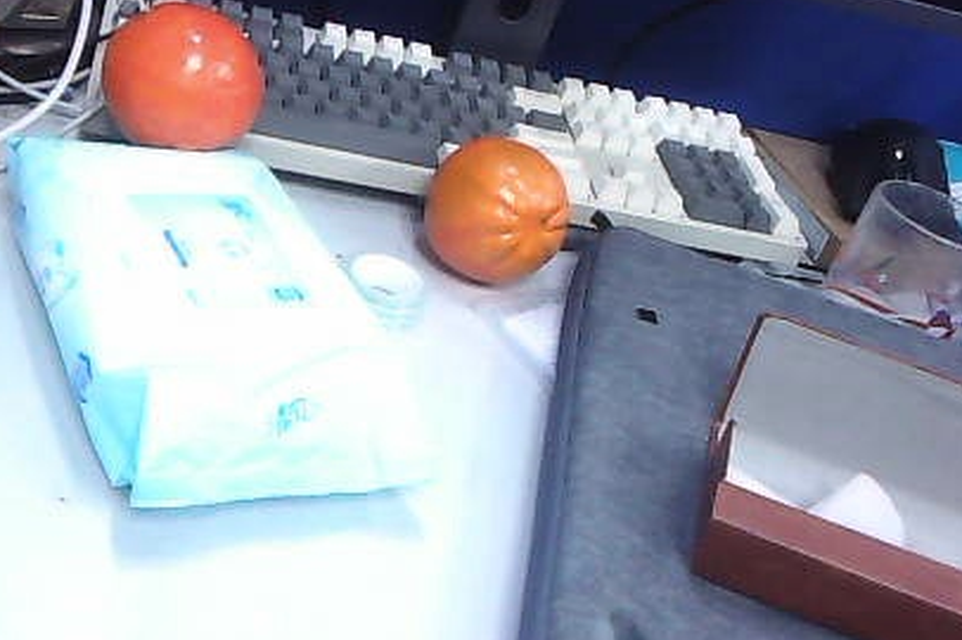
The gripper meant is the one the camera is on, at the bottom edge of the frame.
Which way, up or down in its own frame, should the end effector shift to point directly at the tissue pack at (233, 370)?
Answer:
down
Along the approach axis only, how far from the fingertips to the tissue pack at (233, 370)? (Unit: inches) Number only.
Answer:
9.6
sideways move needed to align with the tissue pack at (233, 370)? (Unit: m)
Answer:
0.049 left
